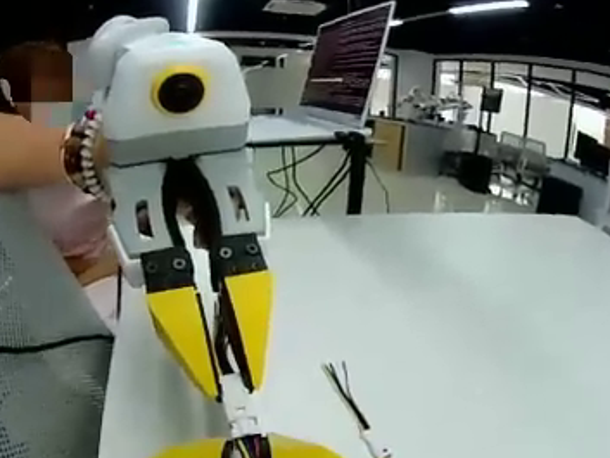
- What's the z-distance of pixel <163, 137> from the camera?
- 6.9 inches
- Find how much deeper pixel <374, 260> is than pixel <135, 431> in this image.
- 11.4 inches
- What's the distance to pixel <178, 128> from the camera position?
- 6.9 inches
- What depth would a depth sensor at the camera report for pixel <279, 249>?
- 19.8 inches
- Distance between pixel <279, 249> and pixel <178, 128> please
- 13.4 inches
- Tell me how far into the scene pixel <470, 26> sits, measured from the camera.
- 190.1 inches
